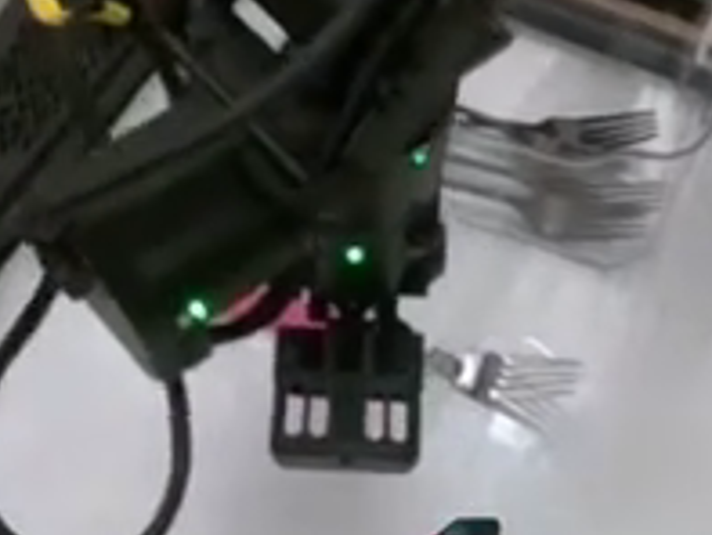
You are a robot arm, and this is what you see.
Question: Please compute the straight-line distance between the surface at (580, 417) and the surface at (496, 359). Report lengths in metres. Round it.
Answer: 0.05 metres.

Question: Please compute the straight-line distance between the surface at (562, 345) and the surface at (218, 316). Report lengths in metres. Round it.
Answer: 0.29 metres.

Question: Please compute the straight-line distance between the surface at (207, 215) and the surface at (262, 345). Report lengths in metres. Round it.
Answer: 0.27 metres.

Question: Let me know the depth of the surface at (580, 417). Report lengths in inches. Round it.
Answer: 23 inches.

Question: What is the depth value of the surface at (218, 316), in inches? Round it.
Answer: 14 inches.

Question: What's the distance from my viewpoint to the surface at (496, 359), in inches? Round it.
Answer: 23 inches.

